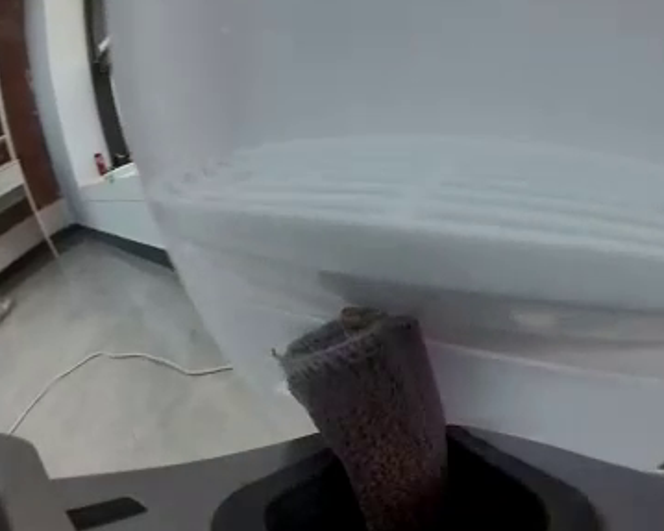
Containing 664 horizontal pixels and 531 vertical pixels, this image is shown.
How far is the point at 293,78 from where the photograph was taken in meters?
0.105

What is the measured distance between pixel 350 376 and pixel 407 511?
0.049 metres

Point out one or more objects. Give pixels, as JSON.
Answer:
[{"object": "ribbed drip tray", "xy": [504, 206]}]

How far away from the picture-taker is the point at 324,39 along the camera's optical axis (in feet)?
0.295

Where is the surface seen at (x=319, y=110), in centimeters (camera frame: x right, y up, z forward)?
(-0.7, 6.1, 10.7)

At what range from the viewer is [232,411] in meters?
0.540

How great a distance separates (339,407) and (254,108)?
0.404 ft

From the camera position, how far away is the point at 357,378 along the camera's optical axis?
6.6 cm

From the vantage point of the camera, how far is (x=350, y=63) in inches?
3.64

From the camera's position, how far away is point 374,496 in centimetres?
6.6

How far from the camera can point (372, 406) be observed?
0.065 metres

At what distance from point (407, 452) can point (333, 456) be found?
0.021 m

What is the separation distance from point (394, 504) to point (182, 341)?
815mm

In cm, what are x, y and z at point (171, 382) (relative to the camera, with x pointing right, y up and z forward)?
(-40.0, -26.6, 63.8)

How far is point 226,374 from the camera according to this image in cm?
62.0
